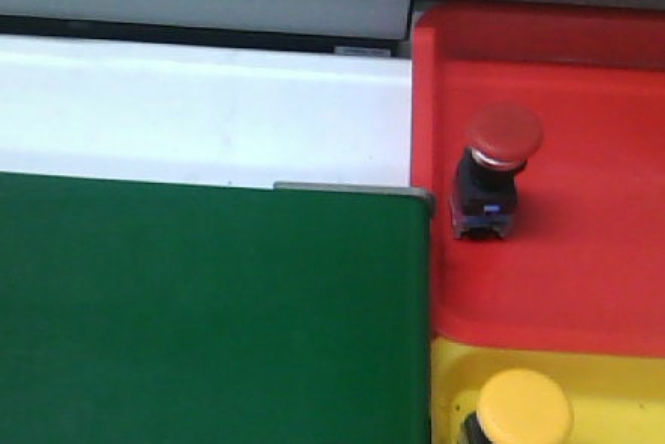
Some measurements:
The red tray at <650, 245> is the target. Which way does the yellow button at <522, 407> have to move in the image to reach it, right or left?
Answer:
right
So in this shot, is the red tray at <650, 245> right or left of the red button at <502, 129>?
Answer:
right
Which way in the image, up or down, should the robot move the red button at <502, 129> to put it at the yellow button at <522, 407>?
Answer:
down
I need to know whether the red button at <502, 129> is narrow enough for fingers that open to 6.7 centimeters. Is it?
Answer:
Yes
